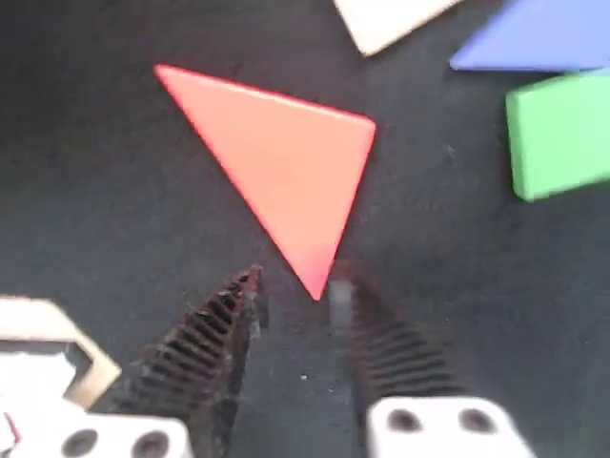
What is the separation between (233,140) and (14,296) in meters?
0.108

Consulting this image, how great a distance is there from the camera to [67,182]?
0.150 metres

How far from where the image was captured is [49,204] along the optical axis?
15.3cm

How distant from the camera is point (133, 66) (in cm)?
13.5

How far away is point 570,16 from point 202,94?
113 millimetres

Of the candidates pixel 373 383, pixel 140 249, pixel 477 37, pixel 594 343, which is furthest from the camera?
pixel 594 343

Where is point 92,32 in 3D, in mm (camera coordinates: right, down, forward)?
(-62, -57, 131)

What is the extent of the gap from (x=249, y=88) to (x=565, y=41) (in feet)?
0.322

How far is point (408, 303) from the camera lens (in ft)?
0.578

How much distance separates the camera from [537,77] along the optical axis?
14.2 centimetres

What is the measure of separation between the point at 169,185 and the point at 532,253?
0.140 m

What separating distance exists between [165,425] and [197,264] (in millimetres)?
94

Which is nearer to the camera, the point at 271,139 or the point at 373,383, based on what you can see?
the point at 373,383

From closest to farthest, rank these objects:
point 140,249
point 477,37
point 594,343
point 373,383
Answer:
point 373,383 < point 477,37 < point 140,249 < point 594,343

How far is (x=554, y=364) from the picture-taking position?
19.4 cm

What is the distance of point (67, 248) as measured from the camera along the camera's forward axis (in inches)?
6.30

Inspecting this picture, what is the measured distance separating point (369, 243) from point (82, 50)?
0.115 m

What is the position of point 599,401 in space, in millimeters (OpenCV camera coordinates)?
(143, 85, 205)

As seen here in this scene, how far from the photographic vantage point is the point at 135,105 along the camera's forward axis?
0.140 meters

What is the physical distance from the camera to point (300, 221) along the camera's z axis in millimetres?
151

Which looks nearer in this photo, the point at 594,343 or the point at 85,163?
the point at 85,163

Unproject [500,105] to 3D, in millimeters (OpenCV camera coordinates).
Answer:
(67, -39, 145)

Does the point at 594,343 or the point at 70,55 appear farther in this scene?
the point at 594,343
